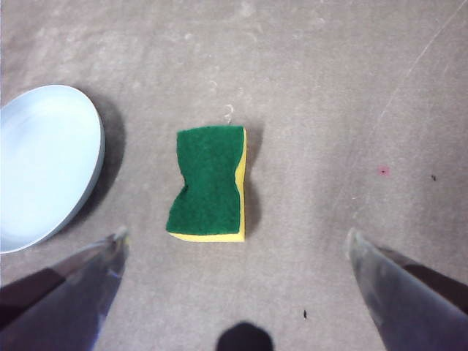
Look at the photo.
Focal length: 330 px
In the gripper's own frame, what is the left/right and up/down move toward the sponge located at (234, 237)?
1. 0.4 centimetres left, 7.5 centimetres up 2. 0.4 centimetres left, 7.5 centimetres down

2

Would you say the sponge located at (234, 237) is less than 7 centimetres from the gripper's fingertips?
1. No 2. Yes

1

